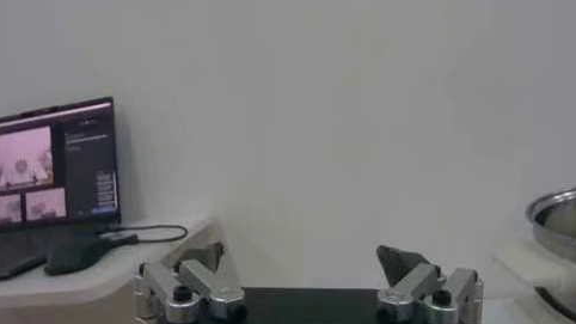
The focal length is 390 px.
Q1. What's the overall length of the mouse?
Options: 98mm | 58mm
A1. 98mm

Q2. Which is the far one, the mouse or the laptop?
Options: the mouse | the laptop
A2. the laptop

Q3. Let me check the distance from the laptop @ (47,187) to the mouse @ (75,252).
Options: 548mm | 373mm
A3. 373mm

